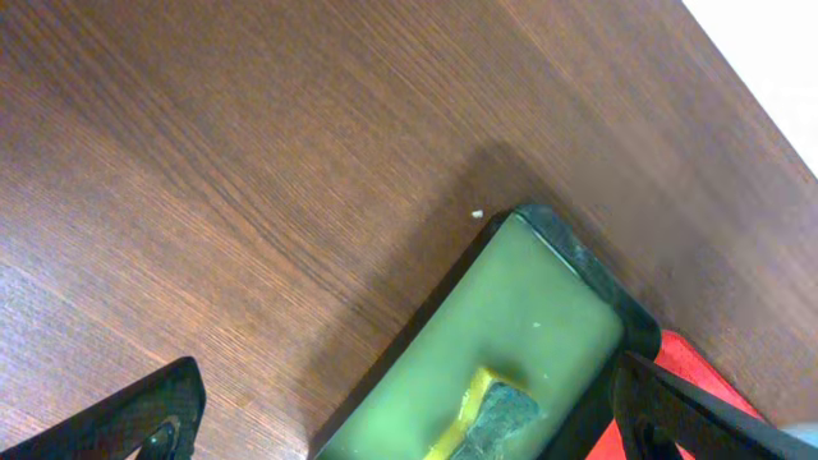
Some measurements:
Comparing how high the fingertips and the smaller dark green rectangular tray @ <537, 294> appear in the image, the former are lower.
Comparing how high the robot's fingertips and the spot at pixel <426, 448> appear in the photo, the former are higher.
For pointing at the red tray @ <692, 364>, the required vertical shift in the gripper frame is down.
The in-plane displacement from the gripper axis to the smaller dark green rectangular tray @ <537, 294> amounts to 110 mm to the right and 135 mm down.
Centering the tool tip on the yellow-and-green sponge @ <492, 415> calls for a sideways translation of 65 mm to the right.
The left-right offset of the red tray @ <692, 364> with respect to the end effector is 278 mm to the right.
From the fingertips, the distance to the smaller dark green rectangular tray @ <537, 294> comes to 287 mm.
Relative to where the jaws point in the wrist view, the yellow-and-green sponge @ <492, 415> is 202 mm down.
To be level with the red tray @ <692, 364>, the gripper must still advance 236 mm.
